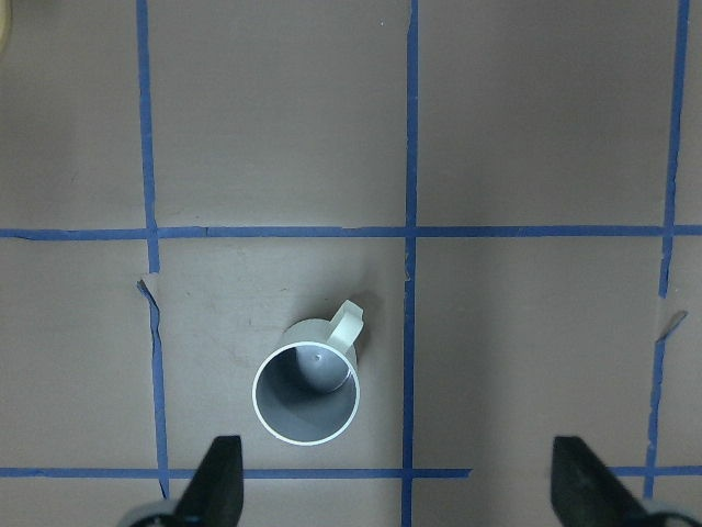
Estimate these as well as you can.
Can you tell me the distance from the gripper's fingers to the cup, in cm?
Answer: 32 centimetres.
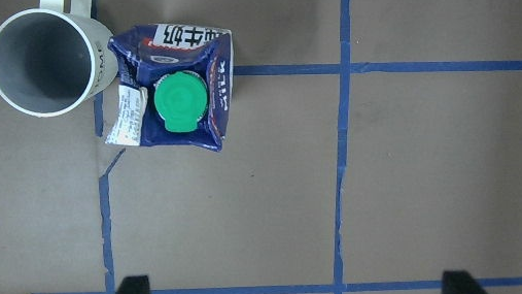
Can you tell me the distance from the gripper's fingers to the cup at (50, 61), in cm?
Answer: 38 centimetres.
